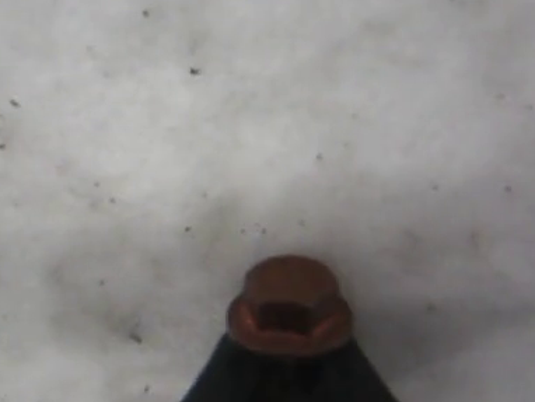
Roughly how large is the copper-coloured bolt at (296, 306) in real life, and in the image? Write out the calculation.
Real size ≈ 1.9 cm
Edges: (230, 306), (348, 306)
Size in pixels = 348 - 230 = 118 px
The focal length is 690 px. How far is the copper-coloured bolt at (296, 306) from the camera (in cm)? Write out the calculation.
Distance from the camera = focal length * real size / size in pixels = 690 * 1.9 / 118 = 11.1 cm
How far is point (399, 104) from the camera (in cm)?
11.0
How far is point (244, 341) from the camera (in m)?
0.11
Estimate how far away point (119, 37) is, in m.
0.11
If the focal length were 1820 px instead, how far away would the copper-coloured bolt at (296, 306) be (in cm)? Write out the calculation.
Distance from the camera = focal length * real size / size in pixels = 1820 * 1.9 / 118 = 29.3 cm
